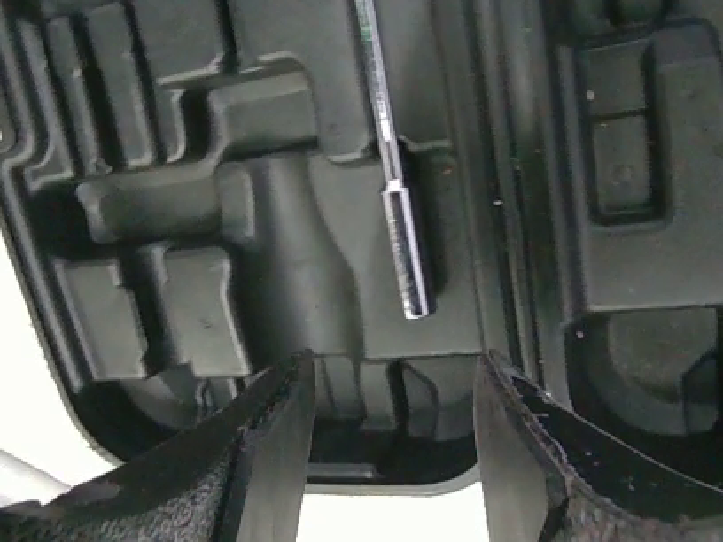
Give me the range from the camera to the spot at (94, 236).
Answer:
~0.217m
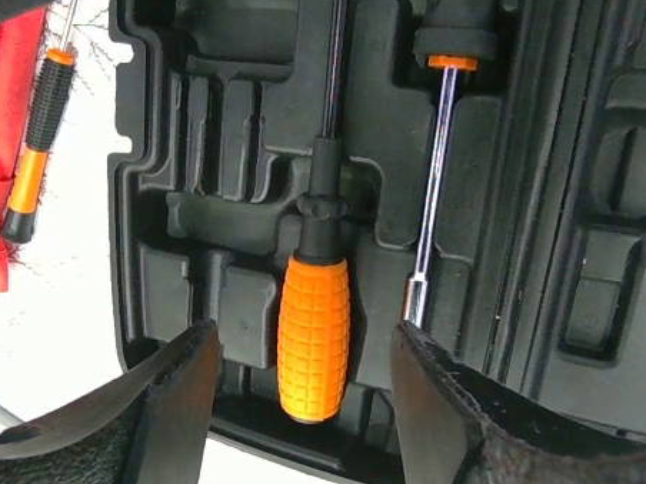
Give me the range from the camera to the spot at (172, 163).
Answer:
~0.209m
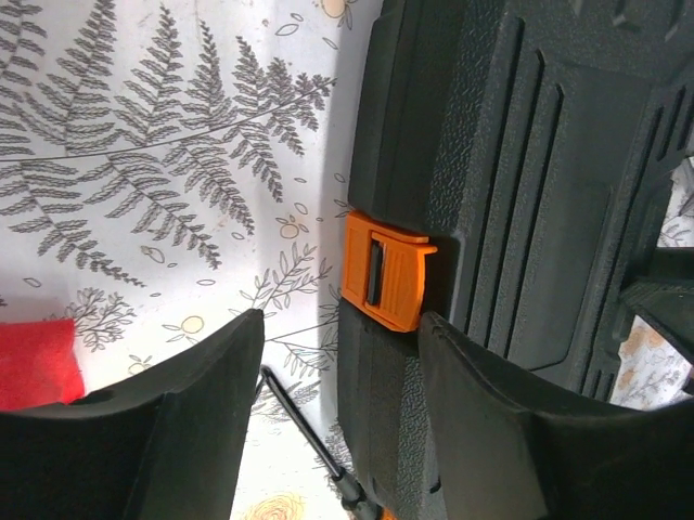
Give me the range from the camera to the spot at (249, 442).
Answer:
~0.205m
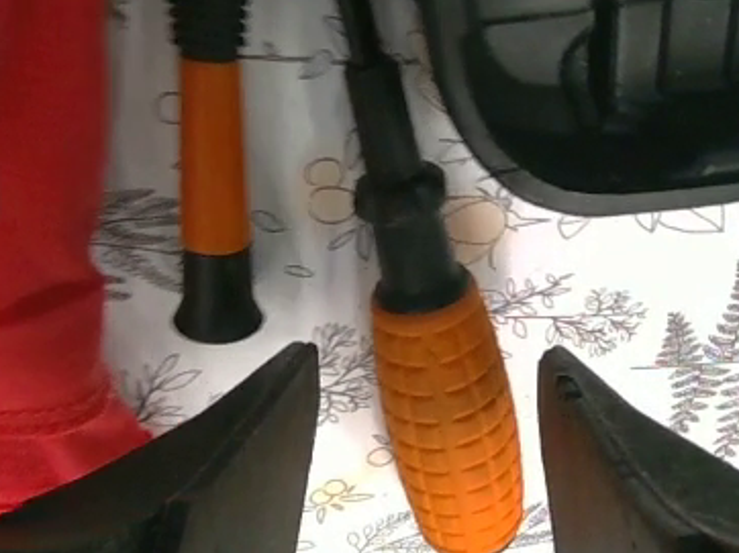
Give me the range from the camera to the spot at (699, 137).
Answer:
~0.129m
